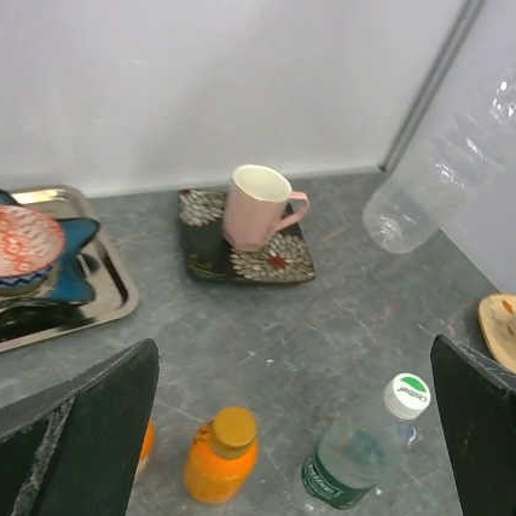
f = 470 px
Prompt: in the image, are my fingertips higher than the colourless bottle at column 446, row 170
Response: no

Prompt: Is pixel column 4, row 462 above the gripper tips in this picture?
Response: no

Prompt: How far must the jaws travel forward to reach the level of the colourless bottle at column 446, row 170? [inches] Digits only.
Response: 9.3

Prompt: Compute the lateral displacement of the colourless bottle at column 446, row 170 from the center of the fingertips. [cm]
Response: right by 11.9

